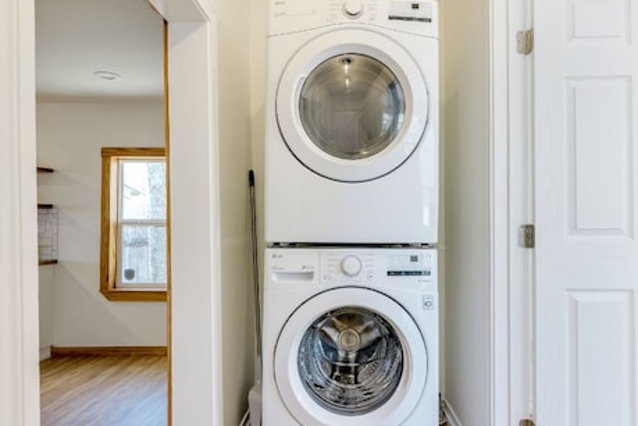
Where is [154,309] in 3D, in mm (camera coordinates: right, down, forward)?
(-1510, 897, 4226)

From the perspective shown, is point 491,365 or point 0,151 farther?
point 491,365

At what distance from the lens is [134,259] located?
4.44 m

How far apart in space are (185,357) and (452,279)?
1.32 m

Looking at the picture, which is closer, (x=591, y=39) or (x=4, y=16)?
(x=4, y=16)

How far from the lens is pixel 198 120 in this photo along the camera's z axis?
5.63ft

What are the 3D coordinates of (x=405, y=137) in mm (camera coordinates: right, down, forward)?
(325, -283, 1649)

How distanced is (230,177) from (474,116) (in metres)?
1.11

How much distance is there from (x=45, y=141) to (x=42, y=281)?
1296 millimetres

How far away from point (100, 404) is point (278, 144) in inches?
91.5

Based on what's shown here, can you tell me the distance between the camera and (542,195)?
1569mm

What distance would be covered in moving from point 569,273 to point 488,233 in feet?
1.02

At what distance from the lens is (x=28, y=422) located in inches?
29.5

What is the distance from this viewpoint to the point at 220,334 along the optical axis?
71.5 inches

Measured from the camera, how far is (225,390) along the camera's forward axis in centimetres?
190

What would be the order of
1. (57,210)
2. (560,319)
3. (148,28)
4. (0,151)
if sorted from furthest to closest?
(57,210), (148,28), (560,319), (0,151)

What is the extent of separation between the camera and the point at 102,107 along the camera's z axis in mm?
4317

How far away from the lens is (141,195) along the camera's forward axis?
14.6ft

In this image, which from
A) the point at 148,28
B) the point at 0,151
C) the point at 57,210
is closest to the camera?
the point at 0,151

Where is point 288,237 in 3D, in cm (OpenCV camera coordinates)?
(-11, 9, 172)

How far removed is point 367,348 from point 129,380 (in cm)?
243

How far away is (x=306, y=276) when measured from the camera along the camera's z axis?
169 cm

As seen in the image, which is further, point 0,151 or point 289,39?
point 289,39
